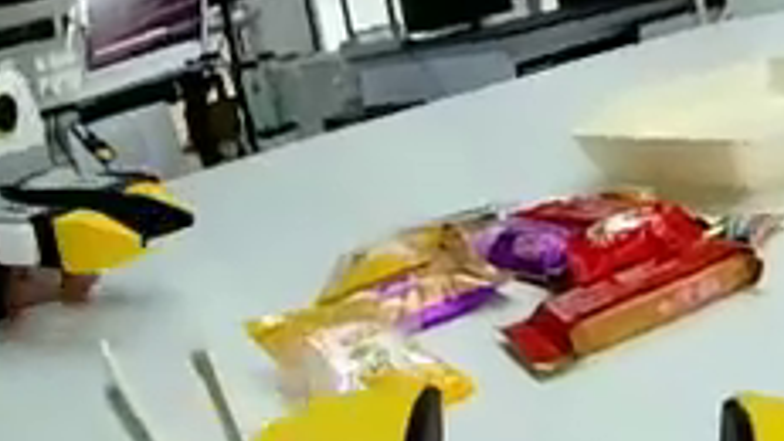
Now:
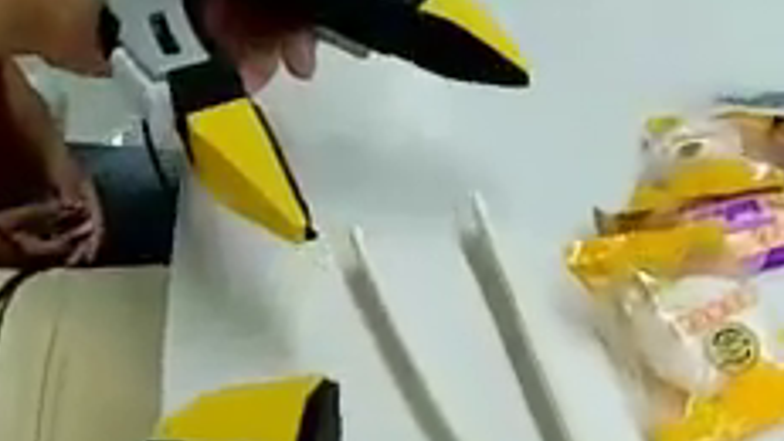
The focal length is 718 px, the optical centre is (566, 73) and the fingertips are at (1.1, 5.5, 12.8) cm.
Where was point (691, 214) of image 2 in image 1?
[353, 295]
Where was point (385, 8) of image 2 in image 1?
[104, 197]
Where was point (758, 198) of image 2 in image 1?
[408, 274]
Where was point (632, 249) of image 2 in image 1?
[300, 320]
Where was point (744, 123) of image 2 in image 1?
[417, 237]
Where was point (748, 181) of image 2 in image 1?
[401, 265]
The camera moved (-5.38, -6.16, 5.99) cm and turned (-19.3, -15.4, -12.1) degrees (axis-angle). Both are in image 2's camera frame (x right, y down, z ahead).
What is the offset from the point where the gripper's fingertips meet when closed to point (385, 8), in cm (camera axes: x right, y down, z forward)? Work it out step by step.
In image 1: (104, 197)
Lens distortion: large, but it has little effect on this depth
Without the rotation = (104, 197) rotated by (19.3, 15.4, 12.1) degrees = (346, -118)
Parallax in y = -118 − 8 = -126 px
Pixels from centre = -118 − 73 = -191 px
Depth = (focal length × move down − pixels from centre × move ahead) ÷ parallax = (718 × (-6.16) − (-191) × 5.99) ÷ (-126) = (-4422.88 − (-1144.09)) ÷ (-126) = -3278.79 ÷ (-126) = 26.0 cm
Right of the camera ≈ -6.7 cm
Down from the camera ≈ -2.4 cm
Offset = (right, down, depth) − fingertips = (-6.7, -2.4, 26.0) − (1.1, 5.5, 12.8) = (-7.8, -7.9, 13.2) cm
Between the fingers? no
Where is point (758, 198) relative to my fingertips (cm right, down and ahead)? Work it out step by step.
In image 1: (408, 274)
Lens distortion: small
Without the rotation = (408, 274) rotated by (19.3, 15.4, 12.1) degrees = (594, 10)
Parallax in y = 10 − 198 = -188 px
Pixels from centre = 10 − 73 = -63 px
Depth = (focal length × move down − pixels from centre × move ahead) ÷ parallax = (718 × (-6.16) − (-63) × 5.99) ÷ (-188) = (-4422.88 − (-377.37)) ÷ (-188) = -4045.51 ÷ (-188) = 21.5 cm
Right of the camera ≈ 6.0 cm
Down from the camera ≈ 3.9 cm
Offset = (right, down, depth) − fingertips = (6.0, 3.9, 21.5) − (1.1, 5.5, 12.8) = (4.9, -1.6, 8.7) cm
Between the fingers? no
